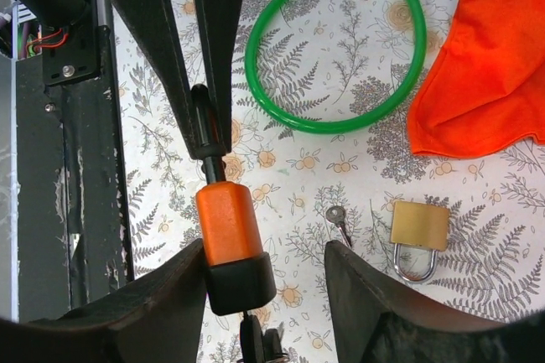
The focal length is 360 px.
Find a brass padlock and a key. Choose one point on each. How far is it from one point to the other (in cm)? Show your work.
Brass padlock: pixel (420, 222), depth ≈ 32.2 cm
Key: pixel (335, 212), depth ≈ 35.2 cm
Gap in the image plane ≈ 7.1 cm
Depth gap = 35.2 - 32.2 = 3.0 cm
Distance = √(gap in the image plane² + depth gap²) = √(7.1² + 3.0²) = 7.7 cm
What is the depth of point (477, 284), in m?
0.32
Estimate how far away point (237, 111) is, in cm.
39.3
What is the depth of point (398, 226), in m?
0.33
